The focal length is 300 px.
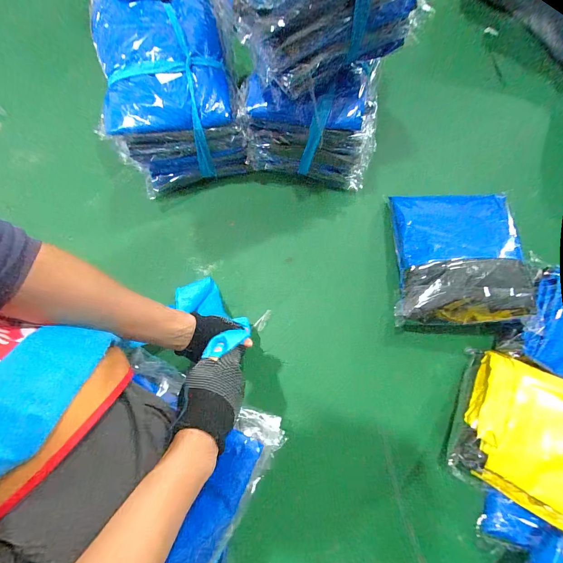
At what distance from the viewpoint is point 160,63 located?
1.571ft

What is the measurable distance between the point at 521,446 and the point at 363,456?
22.9 cm

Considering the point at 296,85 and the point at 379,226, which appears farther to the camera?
the point at 379,226

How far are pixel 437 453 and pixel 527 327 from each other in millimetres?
259

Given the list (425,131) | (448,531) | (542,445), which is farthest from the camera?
(425,131)

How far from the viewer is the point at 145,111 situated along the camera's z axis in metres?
0.49

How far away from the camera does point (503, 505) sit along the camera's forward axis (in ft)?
1.51

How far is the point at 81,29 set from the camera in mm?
744

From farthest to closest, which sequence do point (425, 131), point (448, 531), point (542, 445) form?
point (425, 131), point (448, 531), point (542, 445)

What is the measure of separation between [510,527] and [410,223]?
0.51 meters

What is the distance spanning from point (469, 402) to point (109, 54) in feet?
2.62

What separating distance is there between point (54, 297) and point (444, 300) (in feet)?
1.77

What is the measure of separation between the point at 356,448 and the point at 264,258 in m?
0.39

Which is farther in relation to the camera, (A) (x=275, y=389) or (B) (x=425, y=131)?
(B) (x=425, y=131)

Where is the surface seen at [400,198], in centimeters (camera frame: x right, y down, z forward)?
(24.1, -16.8, 60.4)

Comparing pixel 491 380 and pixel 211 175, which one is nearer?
pixel 491 380

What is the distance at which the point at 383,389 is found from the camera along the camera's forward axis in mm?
550

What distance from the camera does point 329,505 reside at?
0.50 metres

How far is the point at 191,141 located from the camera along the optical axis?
1.714 feet

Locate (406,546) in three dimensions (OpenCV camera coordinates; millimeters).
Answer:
(199, 424, 477)

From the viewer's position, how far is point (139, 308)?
0.38 metres

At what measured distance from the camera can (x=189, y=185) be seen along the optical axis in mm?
634

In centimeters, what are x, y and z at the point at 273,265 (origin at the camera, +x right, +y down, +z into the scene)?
(-1.6, -3.2, 61.5)
